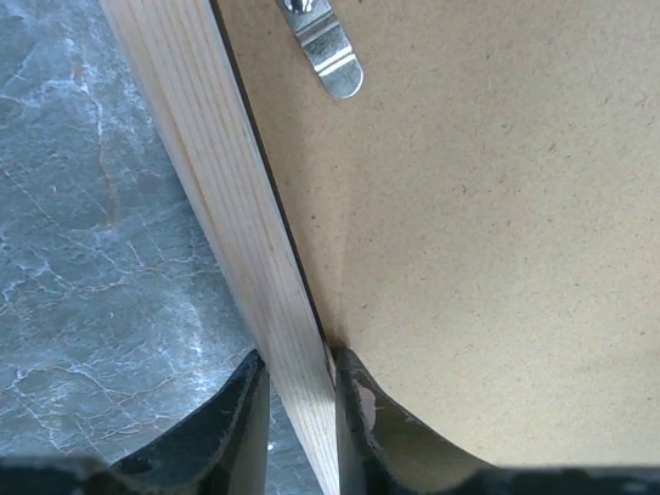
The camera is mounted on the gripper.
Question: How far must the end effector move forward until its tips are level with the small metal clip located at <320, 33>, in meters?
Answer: 0.023 meters.

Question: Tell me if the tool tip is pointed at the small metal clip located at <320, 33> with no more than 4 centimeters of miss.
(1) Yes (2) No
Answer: (2)

